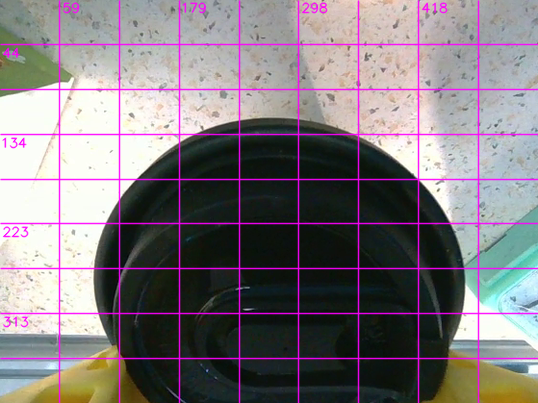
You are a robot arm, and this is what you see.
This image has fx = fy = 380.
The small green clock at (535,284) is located 162mm from the end effector's fingertips.
